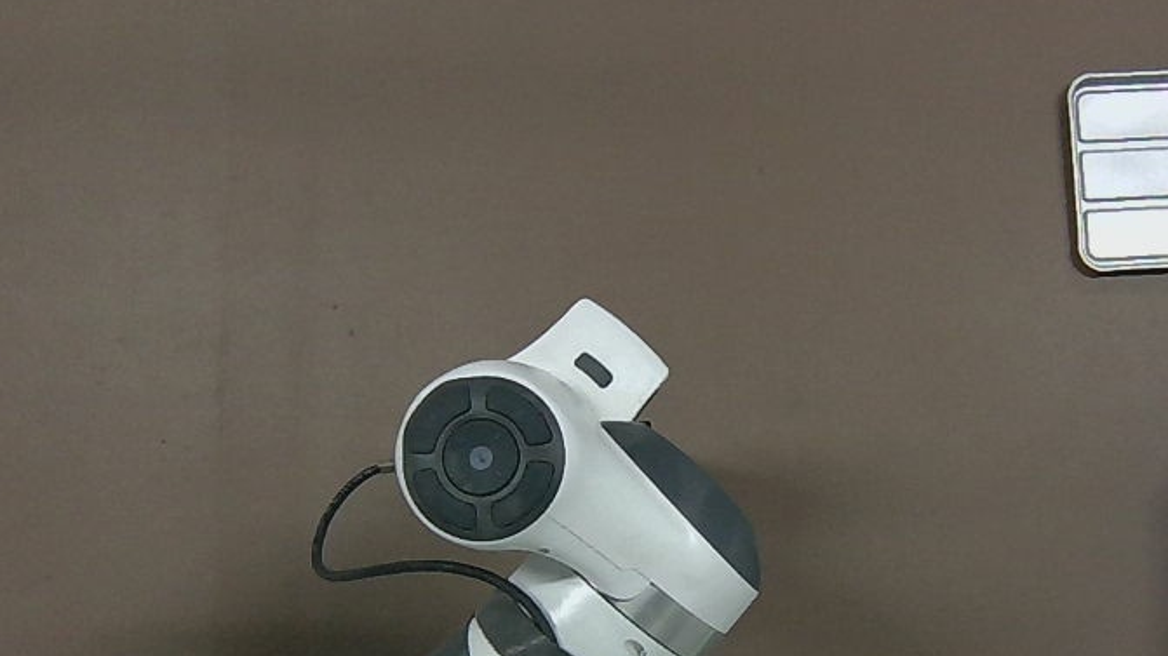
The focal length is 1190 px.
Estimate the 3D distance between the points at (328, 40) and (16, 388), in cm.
33.6
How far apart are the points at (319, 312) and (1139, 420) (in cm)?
59.4
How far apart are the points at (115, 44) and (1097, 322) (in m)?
0.747
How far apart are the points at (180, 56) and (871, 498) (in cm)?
60.2
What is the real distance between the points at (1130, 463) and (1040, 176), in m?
0.220
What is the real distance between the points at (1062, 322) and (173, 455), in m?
0.642
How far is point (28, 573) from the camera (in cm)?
84.3
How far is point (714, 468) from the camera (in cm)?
85.2
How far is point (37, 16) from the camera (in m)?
0.881
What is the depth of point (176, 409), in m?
0.848
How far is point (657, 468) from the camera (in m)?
0.535
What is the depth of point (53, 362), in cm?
85.0
